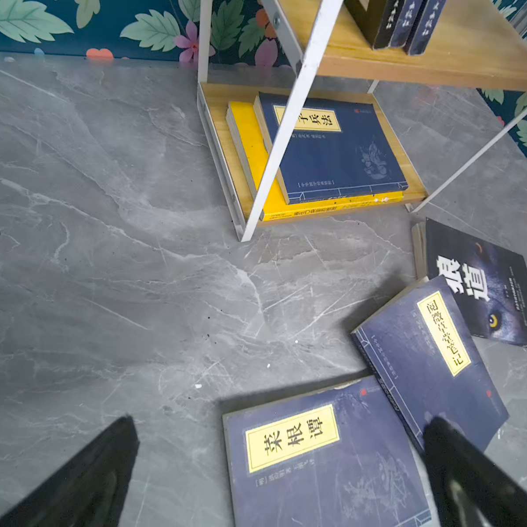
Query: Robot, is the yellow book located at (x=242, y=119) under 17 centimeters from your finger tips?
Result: nope
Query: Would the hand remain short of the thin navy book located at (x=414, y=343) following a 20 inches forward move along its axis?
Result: nope
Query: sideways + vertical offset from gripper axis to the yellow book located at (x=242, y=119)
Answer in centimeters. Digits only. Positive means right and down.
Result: [-4.9, -7.5]
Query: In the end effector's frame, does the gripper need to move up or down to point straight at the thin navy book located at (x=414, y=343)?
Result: down
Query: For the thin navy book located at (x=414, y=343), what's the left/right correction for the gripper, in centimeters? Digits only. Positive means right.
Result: +15.0
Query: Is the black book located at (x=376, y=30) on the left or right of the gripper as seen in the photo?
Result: right
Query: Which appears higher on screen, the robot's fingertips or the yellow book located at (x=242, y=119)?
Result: the yellow book located at (x=242, y=119)
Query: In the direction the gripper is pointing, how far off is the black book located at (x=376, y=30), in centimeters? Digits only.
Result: 16.2
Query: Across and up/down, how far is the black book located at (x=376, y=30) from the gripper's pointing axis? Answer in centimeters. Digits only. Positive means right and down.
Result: [+5.7, -12.7]
